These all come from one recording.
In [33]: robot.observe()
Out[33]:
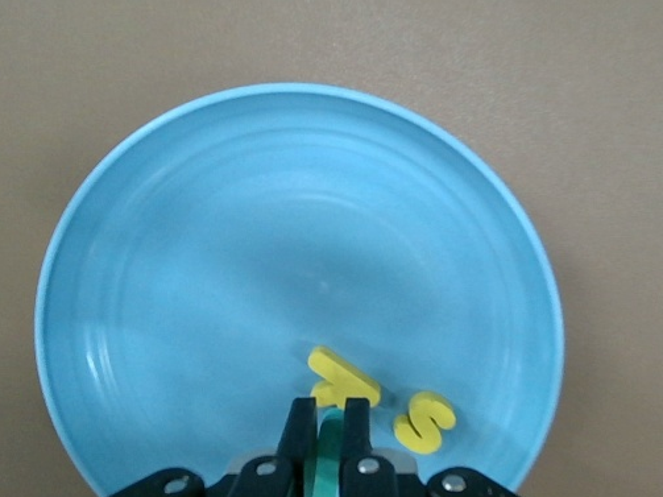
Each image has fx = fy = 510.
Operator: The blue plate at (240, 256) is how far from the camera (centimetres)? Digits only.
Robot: 20.9
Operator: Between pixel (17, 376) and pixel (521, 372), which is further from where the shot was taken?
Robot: pixel (17, 376)
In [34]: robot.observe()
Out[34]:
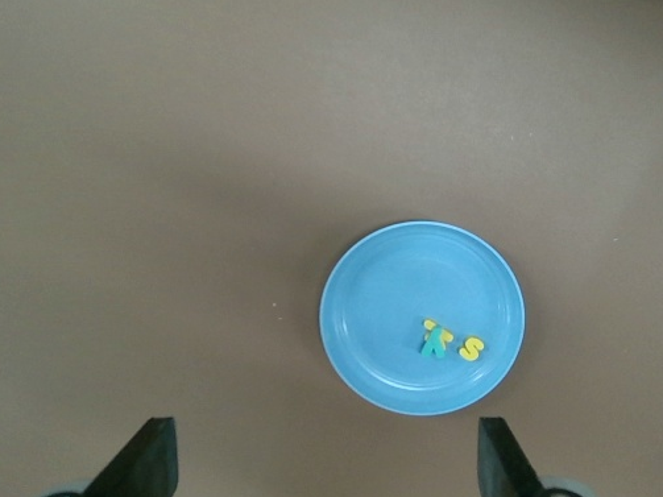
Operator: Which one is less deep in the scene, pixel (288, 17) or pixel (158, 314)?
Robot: pixel (288, 17)
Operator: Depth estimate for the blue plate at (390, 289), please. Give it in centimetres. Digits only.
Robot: 51.1
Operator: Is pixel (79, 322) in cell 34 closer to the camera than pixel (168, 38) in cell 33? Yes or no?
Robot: no
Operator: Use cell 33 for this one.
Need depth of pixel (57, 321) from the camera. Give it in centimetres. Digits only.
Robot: 20.2
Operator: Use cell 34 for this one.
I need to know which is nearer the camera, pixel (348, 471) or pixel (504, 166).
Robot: pixel (504, 166)
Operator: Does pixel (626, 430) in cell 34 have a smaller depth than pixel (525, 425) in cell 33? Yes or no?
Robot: no
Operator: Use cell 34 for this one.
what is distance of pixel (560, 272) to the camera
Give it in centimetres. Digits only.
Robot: 49.3
